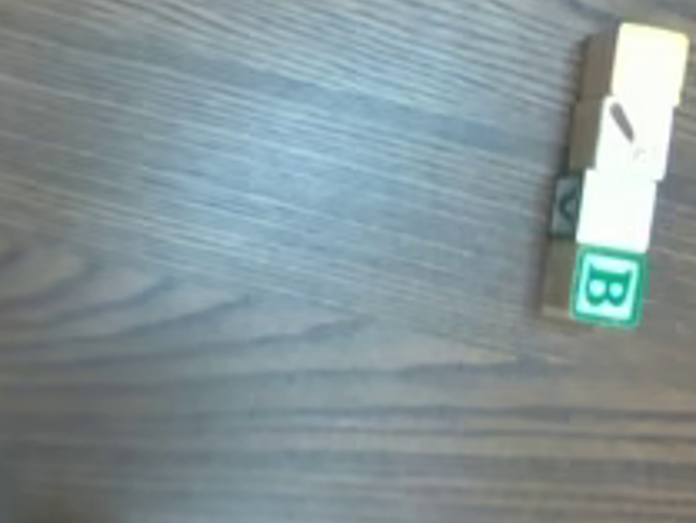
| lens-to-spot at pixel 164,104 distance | 43.0 centimetres |
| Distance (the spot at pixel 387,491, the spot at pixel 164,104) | 18.2 centimetres |
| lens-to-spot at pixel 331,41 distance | 44.4 centimetres |
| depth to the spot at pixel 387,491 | 45.5 centimetres |
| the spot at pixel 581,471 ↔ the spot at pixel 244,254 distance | 17.0 centimetres |
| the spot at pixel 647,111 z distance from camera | 44.1 centimetres |
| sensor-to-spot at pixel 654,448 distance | 47.9 centimetres |
